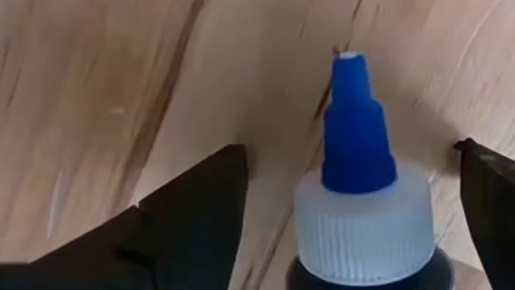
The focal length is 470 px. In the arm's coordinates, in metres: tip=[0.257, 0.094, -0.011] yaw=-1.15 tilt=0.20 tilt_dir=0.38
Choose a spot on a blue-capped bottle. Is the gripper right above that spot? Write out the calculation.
Blue-capped bottle: pixel (368, 276)
Going straight down, the gripper lands at: (359, 161)
Gap right in the picture ≈ -0.001 m
Gap up in the picture ≈ -0.014 m
Picture right, in the arm's axes = (cos(yaw), sin(yaw)) = (cos(-1.15), sin(-1.15)) = (0.408, -0.913)
Picture up, in the arm's axes = (-sin(yaw), cos(yaw)) = (0.913, 0.408)
Move = gap right × picture right + gap up × picture up = -0.001 × (0.408, -0.913) + (-0.014) × (0.913, 0.408) = (-0.013, -0.005) m
Goal = tip + move = (0.257, 0.094) + (-0.013, -0.005) = (0.244, 0.089) m
Distance to move = √((-0.013)² + (-0.005)²) = 0.014 m
Lined up (within 0.02 m)? 0.014 < 0.02, so yes
